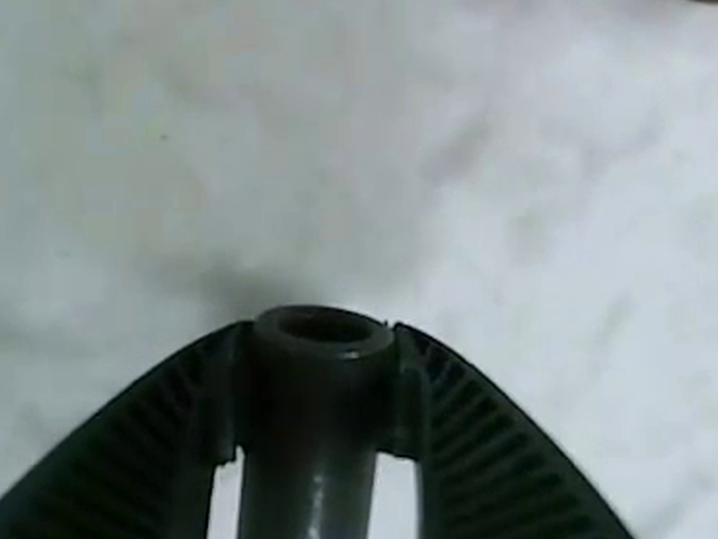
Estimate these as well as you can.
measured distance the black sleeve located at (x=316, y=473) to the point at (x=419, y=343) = 2.3 cm
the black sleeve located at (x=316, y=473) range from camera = 11.9 cm
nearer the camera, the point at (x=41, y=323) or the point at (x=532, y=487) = The point at (x=532, y=487)
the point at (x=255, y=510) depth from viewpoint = 12.3 cm
